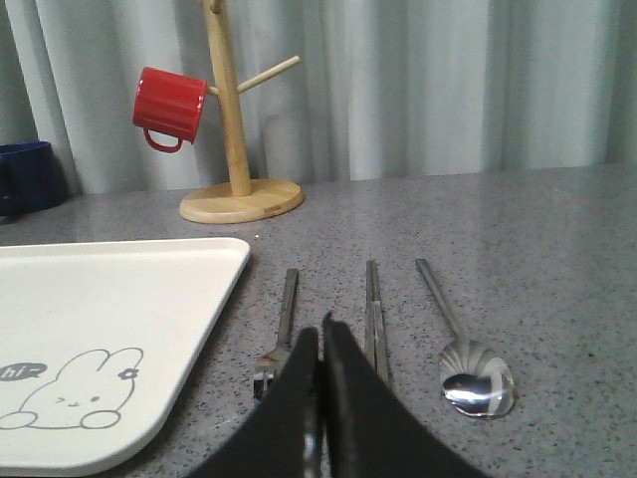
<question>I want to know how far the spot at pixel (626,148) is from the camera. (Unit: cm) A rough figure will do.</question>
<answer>64cm from the camera.</answer>
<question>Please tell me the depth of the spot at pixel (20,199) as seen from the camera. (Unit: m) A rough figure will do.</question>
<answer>Estimated at 0.62m.</answer>
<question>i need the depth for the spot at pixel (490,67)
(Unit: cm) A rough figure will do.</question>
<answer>The camera is 62cm from the spot at pixel (490,67).</answer>
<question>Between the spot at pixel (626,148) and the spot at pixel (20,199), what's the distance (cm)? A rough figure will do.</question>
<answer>Approximately 78cm.</answer>
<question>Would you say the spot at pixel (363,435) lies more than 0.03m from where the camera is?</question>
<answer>yes</answer>
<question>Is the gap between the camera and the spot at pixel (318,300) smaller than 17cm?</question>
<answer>no</answer>
